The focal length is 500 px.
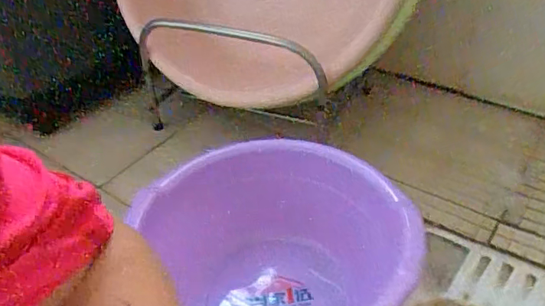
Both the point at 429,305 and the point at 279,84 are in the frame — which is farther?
the point at 279,84

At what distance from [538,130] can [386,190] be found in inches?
14.90

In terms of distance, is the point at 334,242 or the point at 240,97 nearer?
the point at 334,242

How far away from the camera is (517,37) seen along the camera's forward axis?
84.1 cm

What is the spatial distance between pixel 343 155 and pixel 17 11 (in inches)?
21.88

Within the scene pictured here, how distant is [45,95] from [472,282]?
773 mm

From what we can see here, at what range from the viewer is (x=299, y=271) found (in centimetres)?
72.7

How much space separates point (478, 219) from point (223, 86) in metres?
0.455

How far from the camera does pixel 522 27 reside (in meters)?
0.824

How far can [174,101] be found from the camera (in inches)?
35.55

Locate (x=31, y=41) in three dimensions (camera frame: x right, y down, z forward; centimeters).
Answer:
(-40.3, -18.6, 83.6)

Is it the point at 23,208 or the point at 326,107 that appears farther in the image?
the point at 326,107

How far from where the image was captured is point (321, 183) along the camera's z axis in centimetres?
69.0

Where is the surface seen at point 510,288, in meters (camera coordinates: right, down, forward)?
(0.316, 0.181, 0.665)

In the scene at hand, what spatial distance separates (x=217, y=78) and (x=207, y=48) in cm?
7.0

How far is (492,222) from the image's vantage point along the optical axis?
0.732 metres

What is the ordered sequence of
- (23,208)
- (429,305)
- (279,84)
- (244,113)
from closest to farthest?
(23,208) < (429,305) < (279,84) < (244,113)

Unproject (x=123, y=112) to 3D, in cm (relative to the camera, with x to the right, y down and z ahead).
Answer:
(-27.8, -7.5, 93.3)

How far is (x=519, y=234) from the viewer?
0.716m

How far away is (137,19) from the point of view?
31.34 inches

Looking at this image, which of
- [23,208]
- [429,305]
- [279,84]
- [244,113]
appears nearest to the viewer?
[23,208]

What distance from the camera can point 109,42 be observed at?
32.93 inches

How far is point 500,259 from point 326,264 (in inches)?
9.50
